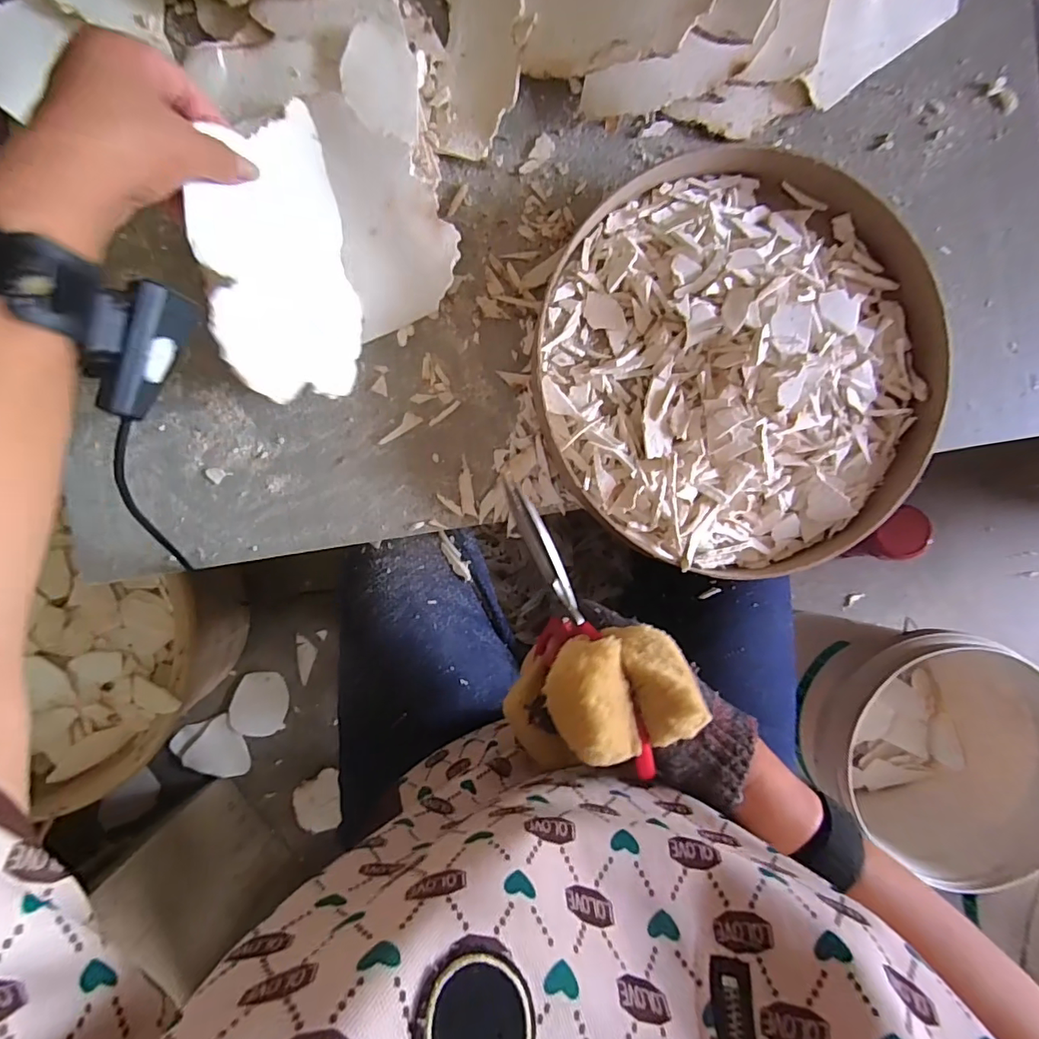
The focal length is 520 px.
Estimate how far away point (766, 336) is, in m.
0.379
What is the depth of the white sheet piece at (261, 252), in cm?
35.0
